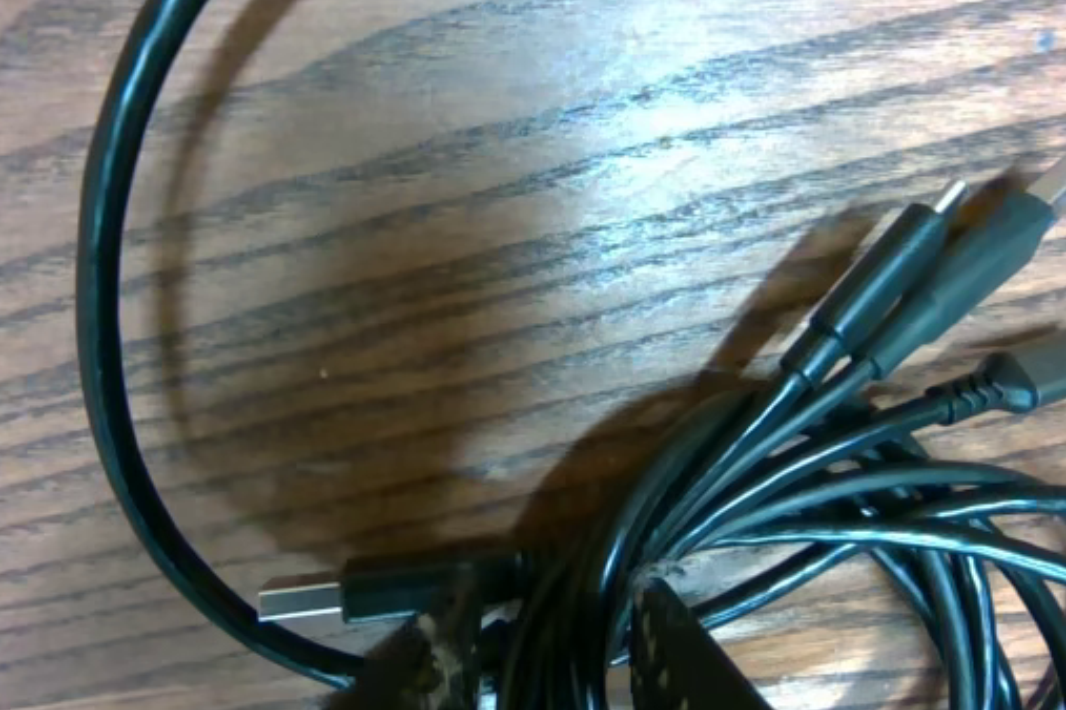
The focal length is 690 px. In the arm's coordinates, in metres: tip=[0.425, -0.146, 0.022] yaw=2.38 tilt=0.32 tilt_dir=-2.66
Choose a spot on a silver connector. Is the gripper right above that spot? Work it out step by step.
Silver connector: at (1058, 185)
Spot straight below the gripper: (547, 541)
Error right in the image ≈ 0.088 m
Error up in the image ≈ 0.062 m
Image right, in the arm's axes = (cos(yaw), sin(yaw)) = (cos(2.38), sin(2.38)) = (-0.724, 0.690)
Image up, in the arm's axes = (-sin(yaw), cos(yaw)) = (-0.690, -0.724)
Move = error right × image right + error up × image up = 0.088 × (-0.724, 0.690) + 0.062 × (-0.690, -0.724) = (-0.106, 0.016) m
Target = tip + move = (0.425, -0.146) + (-0.106, 0.016) = (0.319, -0.130) m
Distance to move = √((-0.106)² + 0.016²) = 0.107 m
Lined up (within 0.02 m)? 0.107 ≥ 0.02, so no
